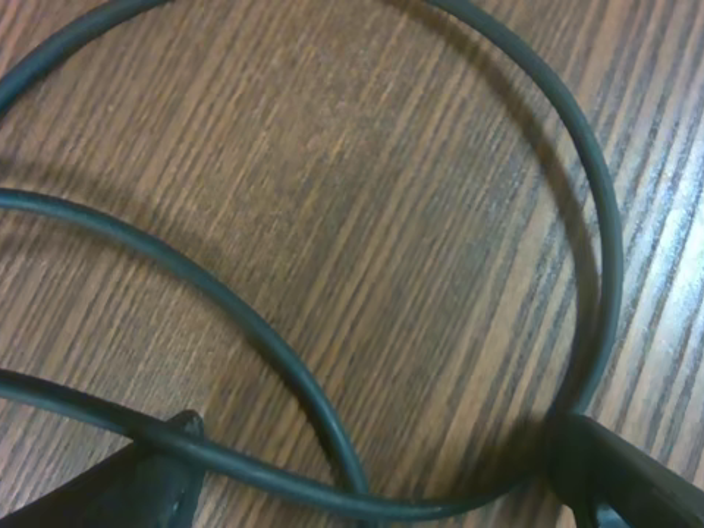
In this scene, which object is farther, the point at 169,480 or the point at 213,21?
the point at 213,21

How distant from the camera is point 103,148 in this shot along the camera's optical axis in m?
0.109

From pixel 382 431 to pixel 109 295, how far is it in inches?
2.55

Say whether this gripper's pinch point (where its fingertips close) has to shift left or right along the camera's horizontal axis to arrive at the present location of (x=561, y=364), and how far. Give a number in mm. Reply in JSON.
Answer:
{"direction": "right", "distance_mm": 37}

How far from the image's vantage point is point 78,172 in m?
0.109

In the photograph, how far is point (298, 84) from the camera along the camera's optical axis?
0.108 meters

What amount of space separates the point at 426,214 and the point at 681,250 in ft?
0.184

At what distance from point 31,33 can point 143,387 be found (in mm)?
85

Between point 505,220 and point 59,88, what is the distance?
104mm

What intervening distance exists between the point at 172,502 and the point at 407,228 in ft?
0.220

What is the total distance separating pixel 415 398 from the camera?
0.098 m

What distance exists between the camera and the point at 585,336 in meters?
0.097

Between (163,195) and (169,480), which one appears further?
(163,195)

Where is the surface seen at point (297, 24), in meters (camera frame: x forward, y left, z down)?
(0.109, 0.012, -0.055)

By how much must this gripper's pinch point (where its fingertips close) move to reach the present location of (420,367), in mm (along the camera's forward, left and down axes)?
(4, -7, -13)

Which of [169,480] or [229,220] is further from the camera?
[229,220]

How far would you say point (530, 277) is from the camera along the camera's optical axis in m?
0.099

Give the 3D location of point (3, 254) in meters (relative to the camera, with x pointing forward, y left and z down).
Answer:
(0.108, 0.075, -0.002)

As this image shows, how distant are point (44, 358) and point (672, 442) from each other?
0.133m

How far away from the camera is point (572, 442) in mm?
86

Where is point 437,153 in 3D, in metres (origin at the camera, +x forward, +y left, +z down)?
(0.104, -0.019, -0.024)

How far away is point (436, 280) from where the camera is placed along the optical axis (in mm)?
101

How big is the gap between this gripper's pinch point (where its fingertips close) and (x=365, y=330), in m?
0.022

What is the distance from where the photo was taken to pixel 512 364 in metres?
0.098

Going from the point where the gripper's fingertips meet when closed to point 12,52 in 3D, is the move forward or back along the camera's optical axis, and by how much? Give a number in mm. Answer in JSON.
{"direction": "forward", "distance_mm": 18}
